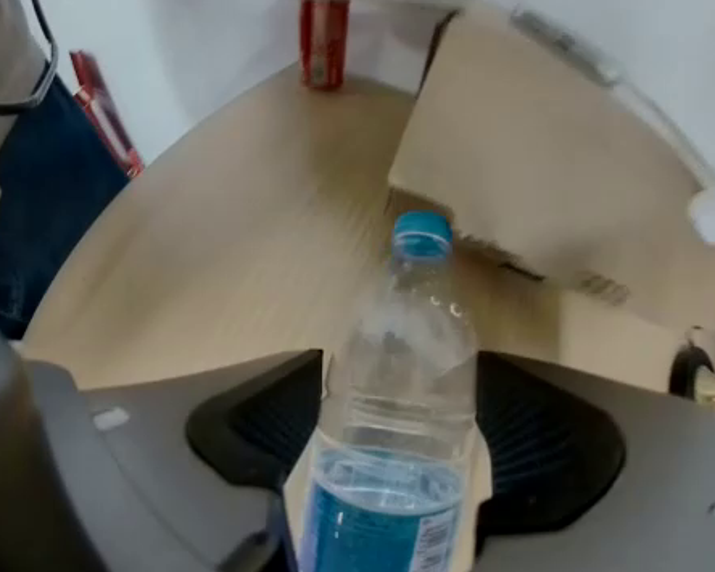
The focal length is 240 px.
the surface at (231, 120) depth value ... 0.42 meters.
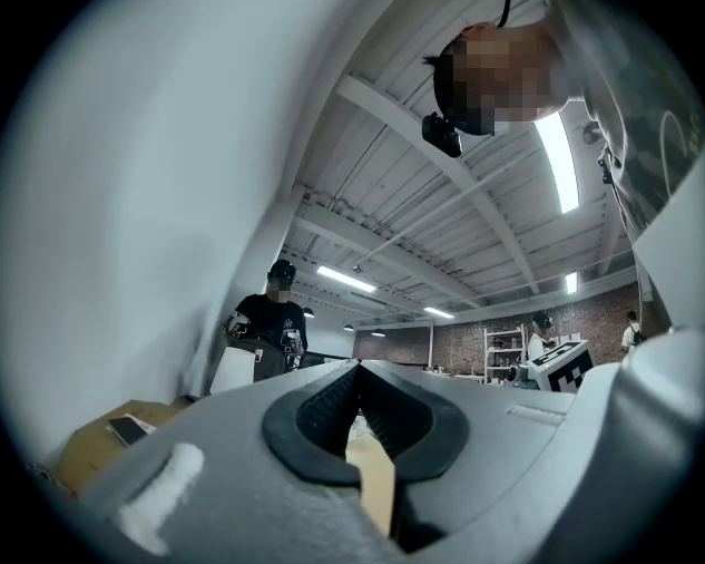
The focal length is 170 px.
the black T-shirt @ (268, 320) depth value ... 0.95 meters.
